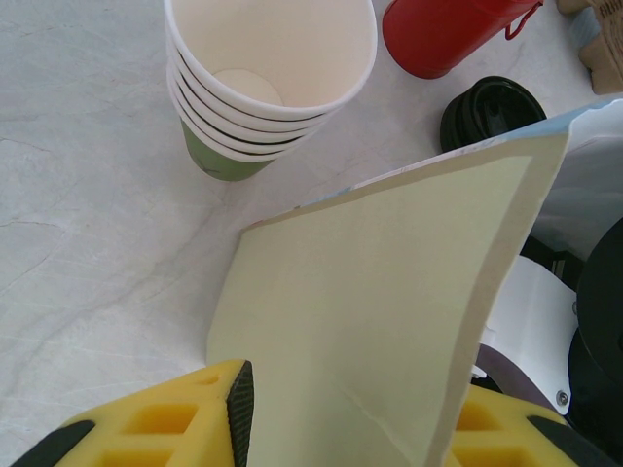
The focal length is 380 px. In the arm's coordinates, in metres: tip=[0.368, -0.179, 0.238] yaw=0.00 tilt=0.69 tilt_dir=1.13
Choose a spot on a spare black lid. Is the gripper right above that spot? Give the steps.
Spare black lid: pixel (492, 109)
Spot straight below the gripper: (219, 326)
Offset right in the picture ~ 0.242 m
Offset up in the picture ~ 0.191 m
Picture right, in the arm's axes = (cos(yaw), sin(yaw)) = (cos(0.00), sin(0.00)) = (1.000, 0.000)
Picture up, in the arm's axes = (-sin(yaw), cos(yaw)) = (0.000, 1.000)
Move = offset right * picture right + offset up * picture up = 0.242 * (1.000, 0.000) + 0.191 * (0.000, 1.000) = (0.242, 0.191) m
New position = tip + move = (0.368, -0.179) + (0.242, 0.191) = (0.610, 0.012) m
Distance to move = sqrt(0.242**2 + 0.191**2) = 0.308 m
Lined up (within 0.02 m)? 0.308 >= 0.02, so no
